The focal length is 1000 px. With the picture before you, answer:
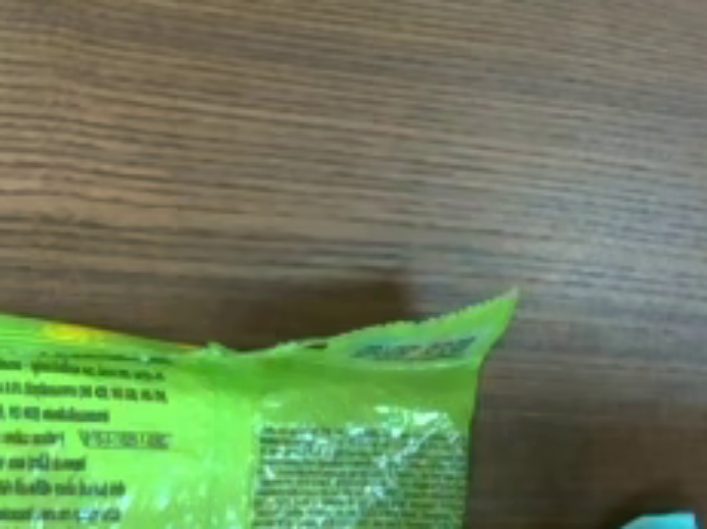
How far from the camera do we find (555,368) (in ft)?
0.919

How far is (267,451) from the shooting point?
0.702ft

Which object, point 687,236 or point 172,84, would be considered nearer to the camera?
point 172,84

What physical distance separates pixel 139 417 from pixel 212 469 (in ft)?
0.065

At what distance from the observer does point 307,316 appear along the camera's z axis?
0.247 metres

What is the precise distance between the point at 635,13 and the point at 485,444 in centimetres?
12.4

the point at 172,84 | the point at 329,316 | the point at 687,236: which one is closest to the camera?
the point at 172,84

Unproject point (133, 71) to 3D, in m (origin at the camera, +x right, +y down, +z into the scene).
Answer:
(-0.051, -0.045, 0.224)

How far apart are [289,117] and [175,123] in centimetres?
2.9

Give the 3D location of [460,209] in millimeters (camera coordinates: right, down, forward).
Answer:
(26, -14, 265)

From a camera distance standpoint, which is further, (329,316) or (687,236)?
(687,236)

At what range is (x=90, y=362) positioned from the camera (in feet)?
0.649

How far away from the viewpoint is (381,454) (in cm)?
23.0

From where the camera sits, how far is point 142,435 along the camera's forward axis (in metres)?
0.200

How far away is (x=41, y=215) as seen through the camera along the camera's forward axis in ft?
0.709

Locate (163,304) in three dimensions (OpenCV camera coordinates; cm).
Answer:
(-4.5, 0.9, 23.0)

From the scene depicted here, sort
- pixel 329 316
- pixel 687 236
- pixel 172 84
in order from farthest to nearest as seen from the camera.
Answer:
1. pixel 687 236
2. pixel 329 316
3. pixel 172 84

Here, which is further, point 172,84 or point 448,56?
point 448,56

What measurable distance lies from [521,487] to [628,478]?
0.035 meters

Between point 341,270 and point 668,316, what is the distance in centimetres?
10.2

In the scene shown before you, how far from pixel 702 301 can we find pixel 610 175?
0.156 feet

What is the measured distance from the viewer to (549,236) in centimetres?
27.7

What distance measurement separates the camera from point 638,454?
294 mm
